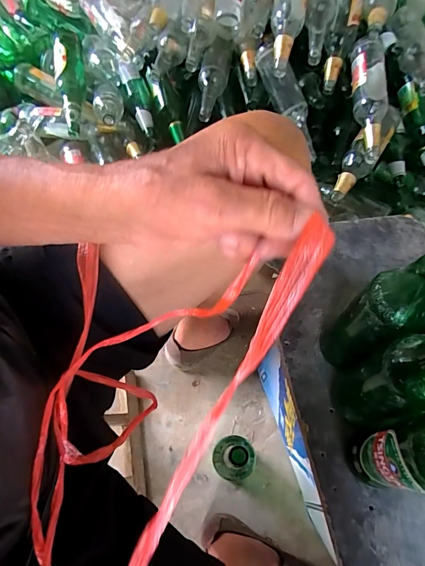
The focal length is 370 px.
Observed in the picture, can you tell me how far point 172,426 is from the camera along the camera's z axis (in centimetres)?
72.1

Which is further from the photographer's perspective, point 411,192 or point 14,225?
point 411,192

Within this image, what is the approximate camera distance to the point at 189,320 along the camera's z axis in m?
0.649

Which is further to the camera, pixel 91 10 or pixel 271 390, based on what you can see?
pixel 91 10

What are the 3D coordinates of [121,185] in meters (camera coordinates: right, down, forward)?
(-0.052, -0.053, 0.217)

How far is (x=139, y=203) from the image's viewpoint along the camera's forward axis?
0.698ft

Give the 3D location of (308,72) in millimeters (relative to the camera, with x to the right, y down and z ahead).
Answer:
(242, -518, 994)

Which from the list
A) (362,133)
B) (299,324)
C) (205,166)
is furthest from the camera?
(362,133)

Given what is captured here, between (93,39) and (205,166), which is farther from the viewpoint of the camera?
(93,39)

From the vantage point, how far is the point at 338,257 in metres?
0.570

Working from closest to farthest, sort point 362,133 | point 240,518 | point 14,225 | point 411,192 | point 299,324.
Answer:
point 14,225 → point 299,324 → point 240,518 → point 362,133 → point 411,192

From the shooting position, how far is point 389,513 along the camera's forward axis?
1.326 feet

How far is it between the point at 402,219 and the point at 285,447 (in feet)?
1.506

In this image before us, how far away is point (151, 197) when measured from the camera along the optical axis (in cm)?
21.0

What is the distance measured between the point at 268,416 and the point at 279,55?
77.2 cm

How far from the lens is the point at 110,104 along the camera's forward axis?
92.0cm

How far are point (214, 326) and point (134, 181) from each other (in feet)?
1.641

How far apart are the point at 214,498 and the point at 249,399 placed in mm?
203

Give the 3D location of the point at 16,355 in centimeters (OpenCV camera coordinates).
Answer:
(-16.6, 6.4, 30.8)

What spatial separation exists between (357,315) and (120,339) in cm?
24.1

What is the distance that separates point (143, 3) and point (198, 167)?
99.9cm

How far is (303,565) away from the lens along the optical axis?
0.570m

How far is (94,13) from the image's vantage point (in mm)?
1067
